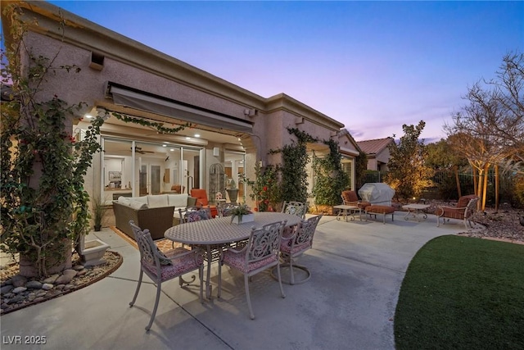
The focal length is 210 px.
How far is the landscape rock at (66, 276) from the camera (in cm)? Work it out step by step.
Endpoints: (73, 269), (58, 284)
Actual span ≈ 32.5 cm
Span in pixels = sqrt((73 - 58)^2 + (284 - 269)^2) = 21 px
Depth = focal length * actual span / span in pixels = 210 * 32.5 / 21 = 325.0 cm
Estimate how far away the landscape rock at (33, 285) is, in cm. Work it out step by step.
Endpoints: (26, 284), (42, 285)
Actual span ≈ 24.0 cm
Span in pixels = sqrt((42 - 26)^2 + (285 - 284)^2) = 16 px
Depth = focal length * actual span / span in pixels = 210 * 24.0 / 16 = 315.0 cm
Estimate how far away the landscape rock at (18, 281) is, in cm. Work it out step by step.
Endpoints: (11, 280), (27, 280)
Actual span ≈ 23.8 cm
Span in pixels = 27 - 11 = 16 px
Depth = focal length * actual span / span in pixels = 210 * 23.8 / 16 = 312.4 cm
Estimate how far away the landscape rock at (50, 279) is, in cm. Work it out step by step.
Endpoints: (43, 283), (59, 274)
Actual span ≈ 27.4 cm
Span in pixels = sqrt((59 - 43)^2 + (283 - 274)^2) = 18 px
Depth = focal length * actual span / span in pixels = 210 * 27.4 / 18 = 319.7 cm
